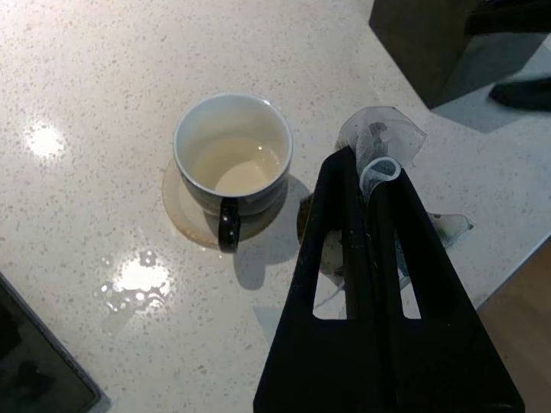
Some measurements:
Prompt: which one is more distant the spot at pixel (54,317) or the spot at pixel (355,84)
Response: spot at pixel (355,84)

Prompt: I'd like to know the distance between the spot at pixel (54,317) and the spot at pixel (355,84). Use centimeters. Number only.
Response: 35.4

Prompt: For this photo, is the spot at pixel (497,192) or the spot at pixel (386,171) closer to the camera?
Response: spot at pixel (386,171)

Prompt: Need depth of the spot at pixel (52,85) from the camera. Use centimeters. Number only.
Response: 49.9

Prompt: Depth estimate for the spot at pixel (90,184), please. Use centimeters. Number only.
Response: 46.2

